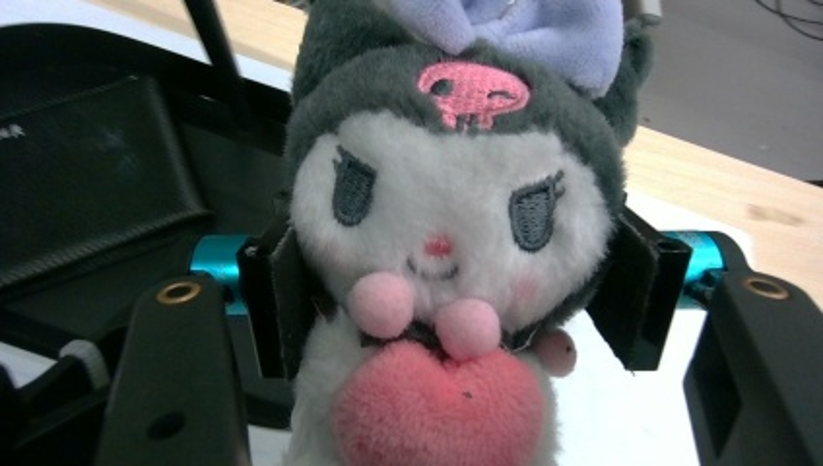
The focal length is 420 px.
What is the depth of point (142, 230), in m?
0.197
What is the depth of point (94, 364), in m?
0.065
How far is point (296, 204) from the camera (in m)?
0.082
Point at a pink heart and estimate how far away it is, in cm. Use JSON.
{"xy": [429, 412], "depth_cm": 6.4}
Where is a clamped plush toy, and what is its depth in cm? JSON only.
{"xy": [455, 144], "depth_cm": 7.5}
